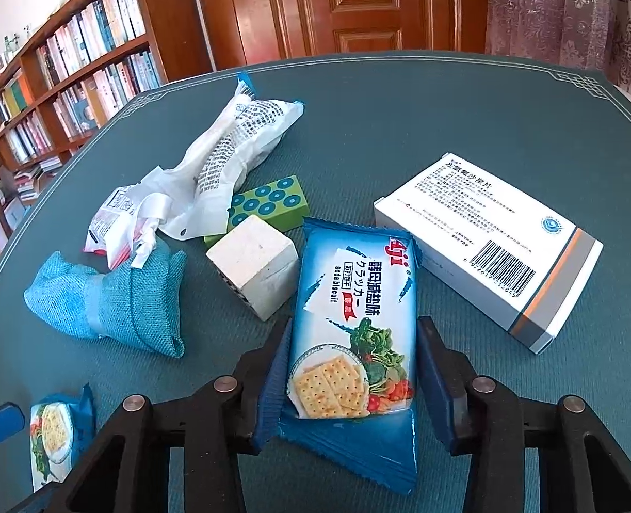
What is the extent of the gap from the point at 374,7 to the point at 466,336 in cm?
88.2

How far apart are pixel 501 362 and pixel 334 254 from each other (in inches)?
3.29

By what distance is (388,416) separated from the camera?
0.310 feet

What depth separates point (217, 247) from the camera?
0.451 ft

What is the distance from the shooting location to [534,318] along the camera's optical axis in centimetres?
9.6

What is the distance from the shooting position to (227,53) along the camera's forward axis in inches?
33.24

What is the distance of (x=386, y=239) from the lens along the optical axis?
0.429 feet

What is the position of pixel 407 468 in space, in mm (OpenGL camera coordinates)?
(29, -73, -87)

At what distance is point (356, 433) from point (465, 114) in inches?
9.66

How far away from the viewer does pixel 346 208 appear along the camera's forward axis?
179 millimetres

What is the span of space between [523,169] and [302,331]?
17.6 cm

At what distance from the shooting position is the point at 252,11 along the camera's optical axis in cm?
71.3

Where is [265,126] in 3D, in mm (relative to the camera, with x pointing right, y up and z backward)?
(-35, 86, -199)

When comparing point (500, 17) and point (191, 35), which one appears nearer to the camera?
point (500, 17)

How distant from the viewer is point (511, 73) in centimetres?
27.1

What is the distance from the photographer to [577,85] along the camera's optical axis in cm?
24.2

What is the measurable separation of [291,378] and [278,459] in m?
0.037

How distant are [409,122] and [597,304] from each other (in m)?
0.188

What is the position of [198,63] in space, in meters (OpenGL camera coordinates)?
(-0.384, 0.590, -0.812)

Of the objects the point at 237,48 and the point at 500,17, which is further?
the point at 237,48

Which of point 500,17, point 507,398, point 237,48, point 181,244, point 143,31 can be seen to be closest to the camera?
point 507,398

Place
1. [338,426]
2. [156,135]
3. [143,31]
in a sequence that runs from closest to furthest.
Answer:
[338,426]
[156,135]
[143,31]
